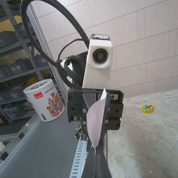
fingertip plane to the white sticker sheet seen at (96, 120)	1.3 cm
